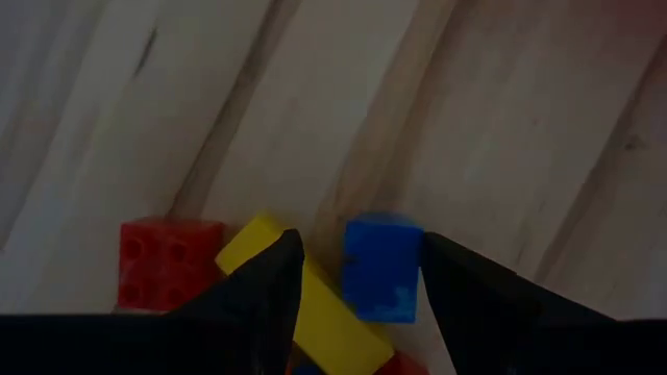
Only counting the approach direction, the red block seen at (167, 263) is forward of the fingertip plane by 0.9 cm.
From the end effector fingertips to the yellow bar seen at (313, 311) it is 2.9 cm.
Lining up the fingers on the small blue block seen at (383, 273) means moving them 0.5 cm right and 0.6 cm down.
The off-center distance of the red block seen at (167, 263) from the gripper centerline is 7.1 cm left.
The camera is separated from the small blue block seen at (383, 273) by 10.7 cm.
